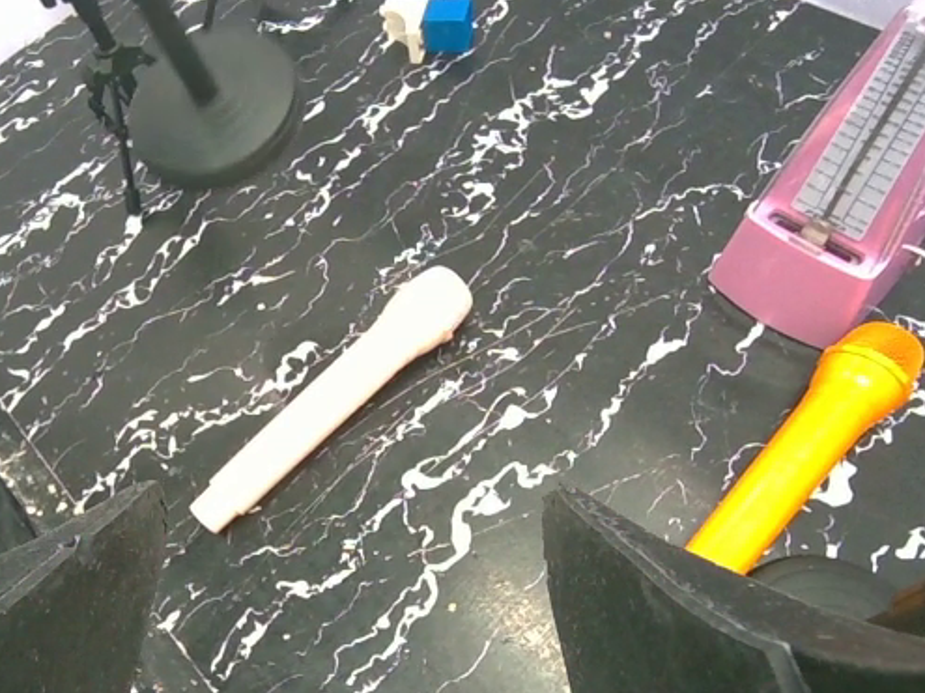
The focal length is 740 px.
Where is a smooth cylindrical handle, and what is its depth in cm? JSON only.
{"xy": [425, 312], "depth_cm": 48.5}
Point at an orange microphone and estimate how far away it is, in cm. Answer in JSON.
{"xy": [866, 374], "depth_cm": 40.6}
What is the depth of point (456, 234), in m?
0.559
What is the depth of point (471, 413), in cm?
48.9
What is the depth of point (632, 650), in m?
0.101
